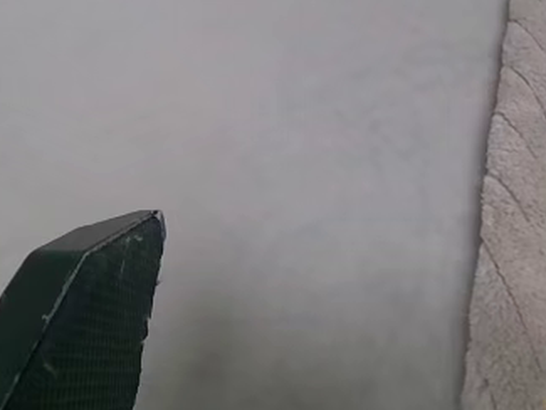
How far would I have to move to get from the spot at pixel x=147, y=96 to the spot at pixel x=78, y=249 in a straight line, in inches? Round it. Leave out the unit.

6

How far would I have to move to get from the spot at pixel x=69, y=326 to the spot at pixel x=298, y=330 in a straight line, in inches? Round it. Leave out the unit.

4

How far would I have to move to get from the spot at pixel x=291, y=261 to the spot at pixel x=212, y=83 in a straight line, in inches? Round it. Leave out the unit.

3

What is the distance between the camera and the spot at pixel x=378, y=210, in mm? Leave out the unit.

196

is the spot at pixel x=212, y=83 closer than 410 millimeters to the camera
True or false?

True.

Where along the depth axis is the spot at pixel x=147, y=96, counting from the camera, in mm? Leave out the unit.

233

